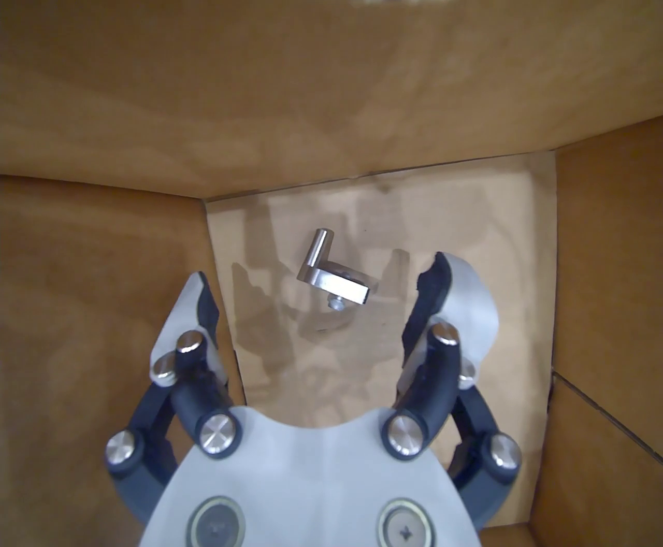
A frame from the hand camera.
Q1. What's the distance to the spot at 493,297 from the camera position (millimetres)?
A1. Roughly 150 millimetres.

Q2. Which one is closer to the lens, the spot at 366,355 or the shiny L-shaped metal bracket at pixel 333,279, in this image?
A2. That's the shiny L-shaped metal bracket at pixel 333,279.

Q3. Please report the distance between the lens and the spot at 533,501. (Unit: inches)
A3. About 6.9 inches from the camera.

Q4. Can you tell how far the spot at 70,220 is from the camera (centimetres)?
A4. Approximately 8.1 centimetres.

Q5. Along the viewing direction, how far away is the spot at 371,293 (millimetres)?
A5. Approximately 159 millimetres.

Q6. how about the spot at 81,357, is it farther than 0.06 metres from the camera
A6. Yes.

